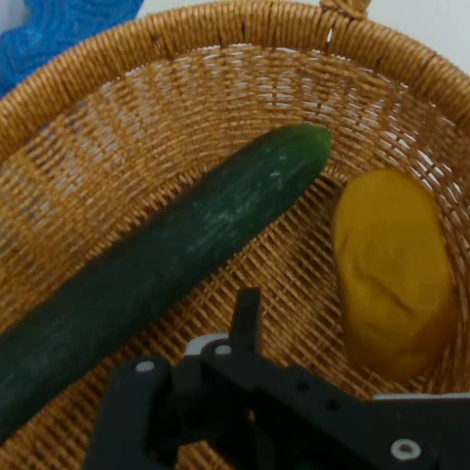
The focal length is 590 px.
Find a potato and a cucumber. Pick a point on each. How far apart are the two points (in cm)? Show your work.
Potato: pixel (392, 269), depth ≈ 23.7 cm
Cucumber: pixel (157, 265), depth ≈ 25.9 cm
Difference across the image ≈ 9.9 cm
Depth difference = 25.9 − 23.7 = 2.2 cm
Distance = √(difference across the image² + depth difference²) = √(9.9² + 2.2²) = 10.1 cm
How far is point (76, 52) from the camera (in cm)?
27.0
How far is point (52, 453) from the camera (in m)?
0.28
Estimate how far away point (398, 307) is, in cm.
23.3
